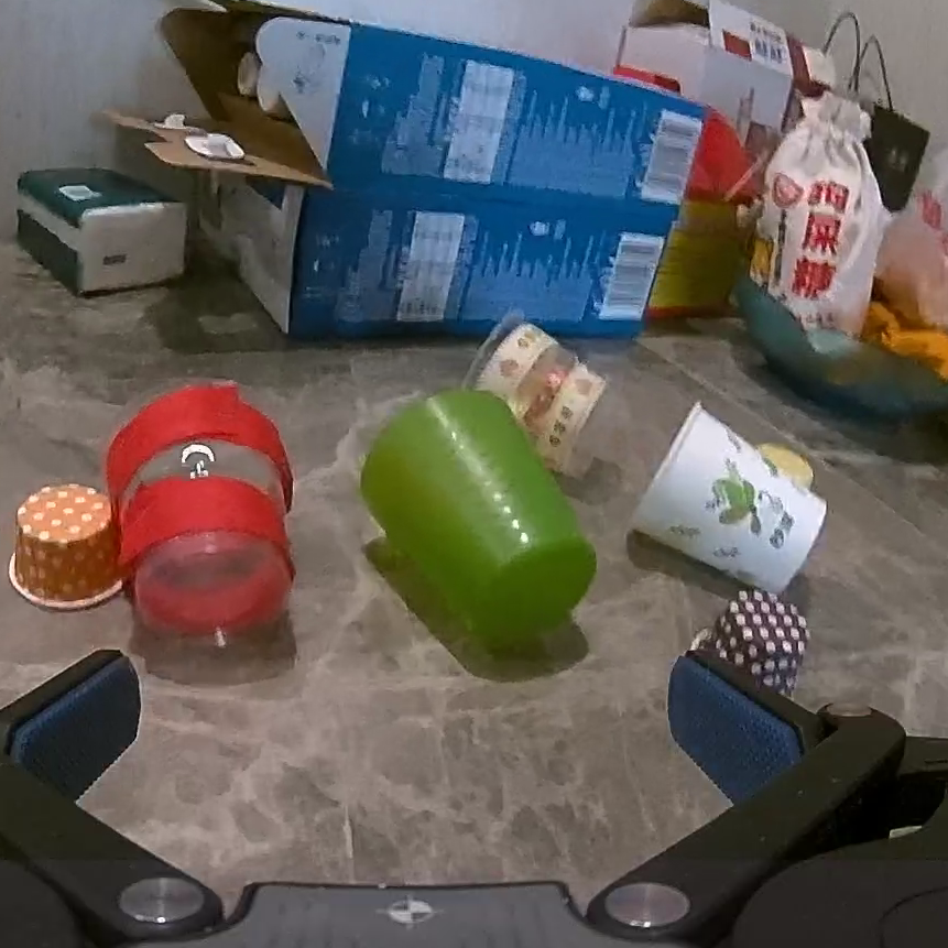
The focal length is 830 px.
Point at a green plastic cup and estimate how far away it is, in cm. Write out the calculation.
Location: (475, 529)
Opposite edges: (405, 405), (549, 636)
Size in the image = sqrt((549 - 405)^2 + (636 - 405)^2) = 272 px
True size ≈ 10.3 cm
Depth = focal length * true size / size in the image = 830 * 10.3 / 272 = 31.4 cm
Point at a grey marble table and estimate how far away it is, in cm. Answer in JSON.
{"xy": [293, 747], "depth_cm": 24.9}
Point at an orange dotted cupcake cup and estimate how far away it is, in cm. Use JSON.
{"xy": [67, 545], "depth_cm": 27.2}
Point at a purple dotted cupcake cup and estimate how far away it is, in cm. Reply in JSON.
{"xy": [761, 636], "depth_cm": 29.0}
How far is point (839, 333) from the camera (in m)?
0.522
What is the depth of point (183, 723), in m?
0.248
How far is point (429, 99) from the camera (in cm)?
45.4
